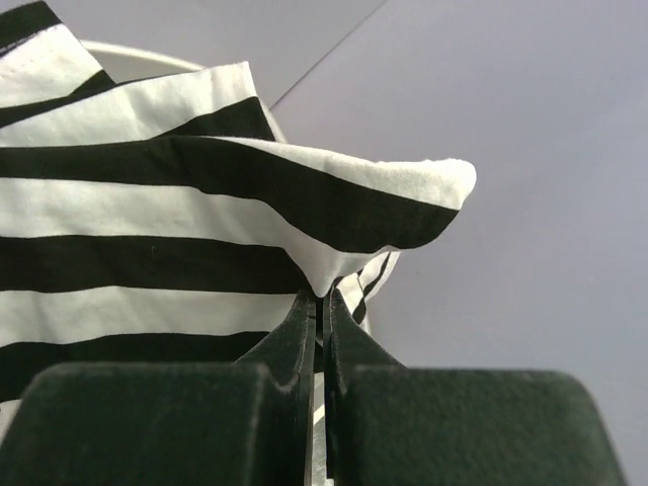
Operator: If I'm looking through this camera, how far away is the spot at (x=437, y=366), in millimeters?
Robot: 418 mm.
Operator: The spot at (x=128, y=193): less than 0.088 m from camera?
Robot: No.
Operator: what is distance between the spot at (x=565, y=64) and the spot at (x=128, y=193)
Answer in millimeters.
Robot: 382 mm.
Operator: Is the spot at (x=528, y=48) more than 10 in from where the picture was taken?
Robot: Yes.
